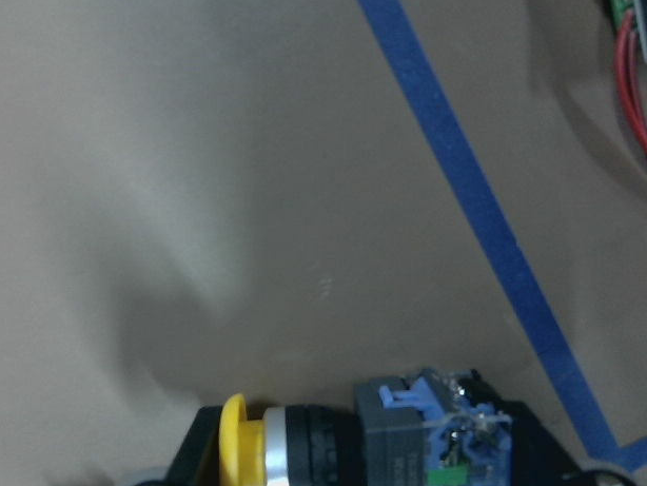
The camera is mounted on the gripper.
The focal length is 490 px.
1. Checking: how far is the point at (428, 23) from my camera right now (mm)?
137
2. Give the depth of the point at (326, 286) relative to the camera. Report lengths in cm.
15.1
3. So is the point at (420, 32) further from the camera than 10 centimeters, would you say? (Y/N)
Y
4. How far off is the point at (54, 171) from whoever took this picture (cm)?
14.4
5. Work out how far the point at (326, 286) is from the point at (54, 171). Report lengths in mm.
88
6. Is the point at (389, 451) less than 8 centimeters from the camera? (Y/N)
N
